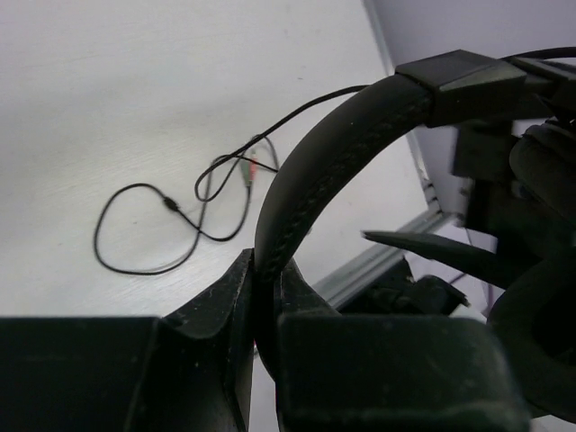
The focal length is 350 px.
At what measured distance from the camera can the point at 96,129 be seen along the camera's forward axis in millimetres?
398

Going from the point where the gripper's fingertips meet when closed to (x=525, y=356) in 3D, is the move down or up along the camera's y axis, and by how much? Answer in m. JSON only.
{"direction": "down", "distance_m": 0.042}

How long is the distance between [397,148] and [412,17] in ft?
0.777

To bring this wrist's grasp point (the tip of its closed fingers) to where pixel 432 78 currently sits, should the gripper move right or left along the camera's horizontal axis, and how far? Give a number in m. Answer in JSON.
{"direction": "right", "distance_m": 0.044}

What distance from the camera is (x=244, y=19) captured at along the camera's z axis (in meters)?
0.499

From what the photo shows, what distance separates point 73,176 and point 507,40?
0.640 metres

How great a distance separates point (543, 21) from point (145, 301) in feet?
2.164

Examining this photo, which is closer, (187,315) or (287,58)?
(187,315)

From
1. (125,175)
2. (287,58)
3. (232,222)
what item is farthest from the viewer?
(287,58)

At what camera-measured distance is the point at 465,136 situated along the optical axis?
0.905ft

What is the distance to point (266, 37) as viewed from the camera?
1.696 feet

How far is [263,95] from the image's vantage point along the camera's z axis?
20.12 inches

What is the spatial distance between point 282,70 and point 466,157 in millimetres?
339

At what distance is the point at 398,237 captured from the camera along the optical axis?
0.268 metres

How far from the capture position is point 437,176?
71.8 cm

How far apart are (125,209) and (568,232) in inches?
16.11

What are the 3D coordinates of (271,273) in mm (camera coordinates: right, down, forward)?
(-3, 16, 106)

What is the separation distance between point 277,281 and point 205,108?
0.407 metres

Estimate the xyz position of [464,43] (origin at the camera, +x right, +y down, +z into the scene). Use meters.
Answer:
(0.308, -0.295, 0.586)

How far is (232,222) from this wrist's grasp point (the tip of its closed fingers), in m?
0.336

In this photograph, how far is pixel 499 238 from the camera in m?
0.260

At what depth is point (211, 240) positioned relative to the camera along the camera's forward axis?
46.4 centimetres

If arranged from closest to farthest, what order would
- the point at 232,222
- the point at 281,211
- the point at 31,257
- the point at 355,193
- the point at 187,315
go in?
the point at 187,315 → the point at 281,211 → the point at 31,257 → the point at 232,222 → the point at 355,193

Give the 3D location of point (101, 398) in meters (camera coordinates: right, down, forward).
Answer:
(-0.015, 0.015, 0.029)

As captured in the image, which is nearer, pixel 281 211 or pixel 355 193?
pixel 281 211

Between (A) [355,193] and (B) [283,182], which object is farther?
(A) [355,193]

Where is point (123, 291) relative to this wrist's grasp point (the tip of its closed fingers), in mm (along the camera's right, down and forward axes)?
(-177, 66, 258)
